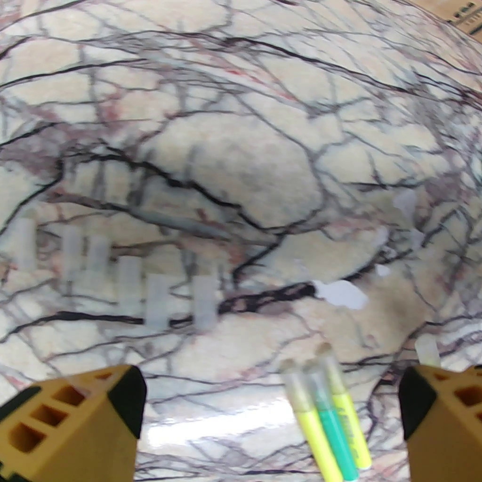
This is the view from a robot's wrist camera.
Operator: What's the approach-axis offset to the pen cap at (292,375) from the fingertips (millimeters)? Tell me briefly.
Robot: Around 77 millimeters forward.
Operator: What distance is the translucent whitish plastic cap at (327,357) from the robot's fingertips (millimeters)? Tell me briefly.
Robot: The gap is 145 millimeters.
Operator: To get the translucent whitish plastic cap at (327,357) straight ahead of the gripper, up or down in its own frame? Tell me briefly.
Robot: Shift down.
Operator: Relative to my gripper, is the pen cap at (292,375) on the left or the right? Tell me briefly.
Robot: Going by the photo, right.
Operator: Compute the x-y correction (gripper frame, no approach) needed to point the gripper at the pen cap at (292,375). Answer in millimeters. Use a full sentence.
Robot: It's 22 millimeters right and 105 millimeters down in the gripper's frame.
